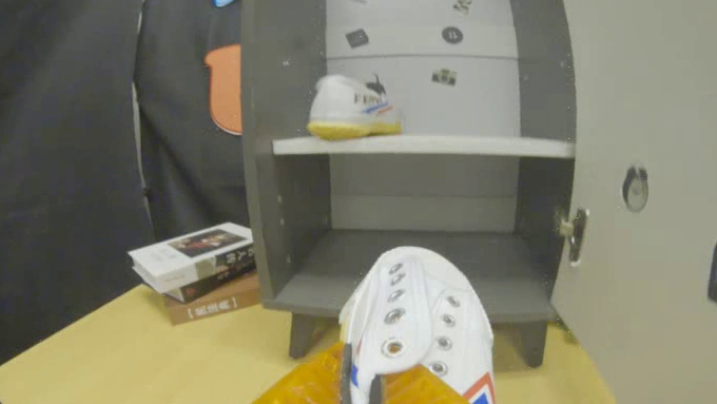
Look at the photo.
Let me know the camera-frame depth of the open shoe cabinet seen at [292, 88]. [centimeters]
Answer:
around 41.9 cm
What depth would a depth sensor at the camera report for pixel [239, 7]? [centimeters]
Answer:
around 79.2 cm
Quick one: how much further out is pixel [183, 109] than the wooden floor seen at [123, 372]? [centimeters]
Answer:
around 50.4 cm
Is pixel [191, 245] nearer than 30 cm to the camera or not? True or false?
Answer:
false
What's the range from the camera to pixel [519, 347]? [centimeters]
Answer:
around 41.5 cm
